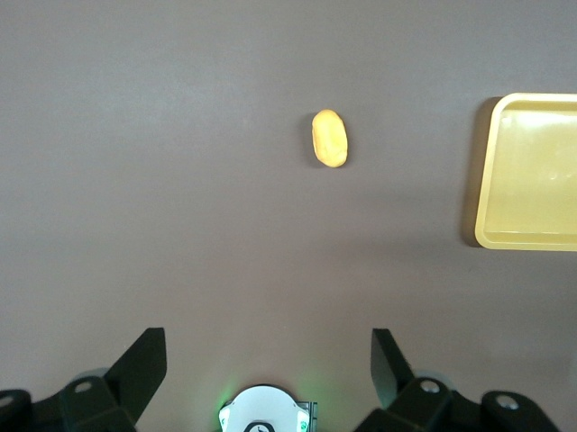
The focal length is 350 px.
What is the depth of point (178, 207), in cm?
63.0
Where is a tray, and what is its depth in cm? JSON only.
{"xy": [527, 200], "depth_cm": 60.6}
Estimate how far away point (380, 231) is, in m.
0.628
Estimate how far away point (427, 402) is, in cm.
9.8
